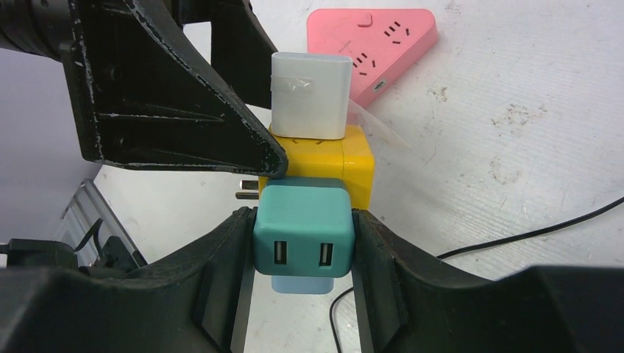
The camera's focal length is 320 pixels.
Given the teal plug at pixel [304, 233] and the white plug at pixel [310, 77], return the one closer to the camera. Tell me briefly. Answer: That's the teal plug.
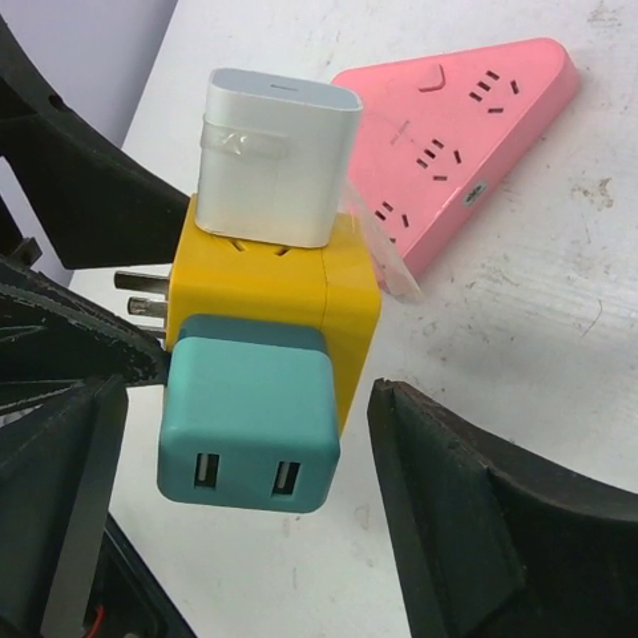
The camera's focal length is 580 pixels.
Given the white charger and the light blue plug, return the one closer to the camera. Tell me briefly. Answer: That's the light blue plug.
